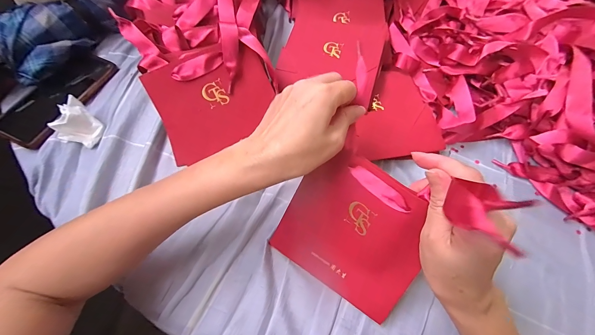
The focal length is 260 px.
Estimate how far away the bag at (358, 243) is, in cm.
25.5
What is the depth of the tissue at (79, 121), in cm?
33.5
